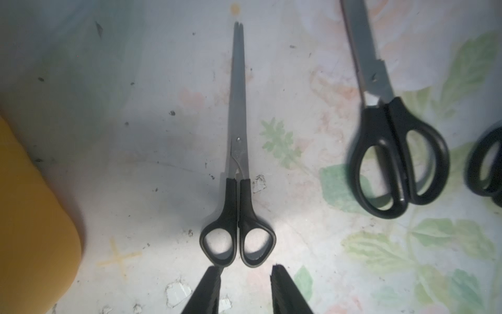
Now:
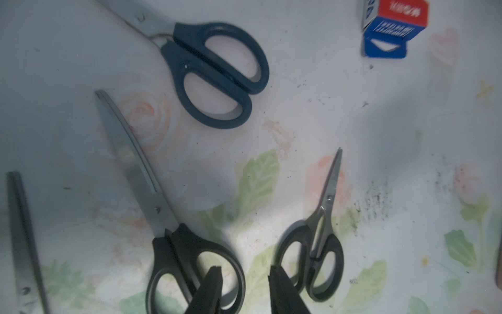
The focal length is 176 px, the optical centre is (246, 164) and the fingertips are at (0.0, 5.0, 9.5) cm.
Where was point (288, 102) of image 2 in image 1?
out of view
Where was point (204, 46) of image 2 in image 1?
out of view
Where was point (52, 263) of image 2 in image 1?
[271, 120]
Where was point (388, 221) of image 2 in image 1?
out of view
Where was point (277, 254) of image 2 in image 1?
[474, 153]
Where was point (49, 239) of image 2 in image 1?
[271, 96]
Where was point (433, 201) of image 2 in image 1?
out of view
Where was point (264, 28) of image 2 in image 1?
out of view
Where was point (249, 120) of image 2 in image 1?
out of view
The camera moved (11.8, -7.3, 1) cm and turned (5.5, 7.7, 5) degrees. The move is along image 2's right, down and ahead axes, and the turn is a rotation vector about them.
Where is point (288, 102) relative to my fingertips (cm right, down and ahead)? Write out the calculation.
Same point in image 1: out of view, so can't triangulate
Depth by eye: about 13.4 cm
Right of the camera: about 3.2 cm
Down from the camera: about -4.4 cm
From the fingertips = (right, down, depth) - fingertips = (3.2, -4.4, 13.4) - (0.0, 5.0, 9.5) = (3.2, -9.4, 3.9) cm
Would closing now pinch that exact spot? no
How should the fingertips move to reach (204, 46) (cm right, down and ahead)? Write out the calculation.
Same point in image 1: out of view, so can't triangulate
Depth by eye: about 11.7 cm
Right of the camera: about -2.8 cm
Down from the camera: about -7.4 cm
From the fingertips = (right, down, depth) - fingertips = (-2.8, -7.4, 11.7) - (0.0, 5.0, 9.5) = (-2.8, -12.4, 2.2) cm
Would closing now pinch that exact spot? no
